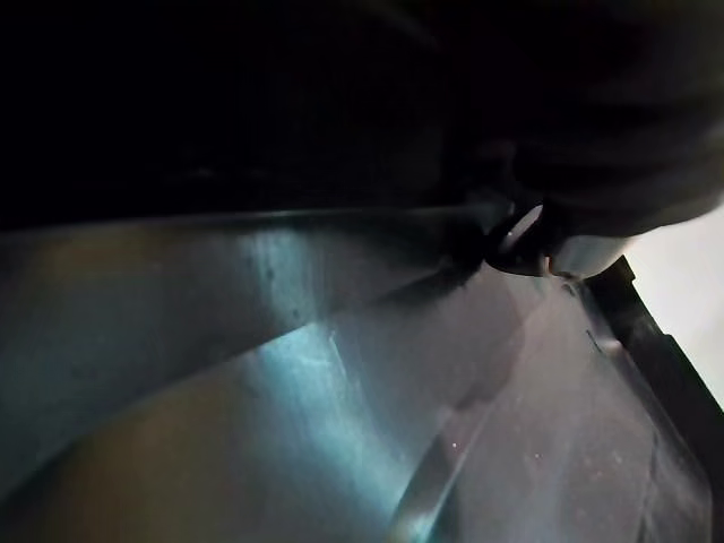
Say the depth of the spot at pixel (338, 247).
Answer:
around 0.079 m
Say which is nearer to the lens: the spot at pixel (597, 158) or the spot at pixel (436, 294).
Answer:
the spot at pixel (597, 158)
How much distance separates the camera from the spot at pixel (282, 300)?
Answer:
around 0.069 m
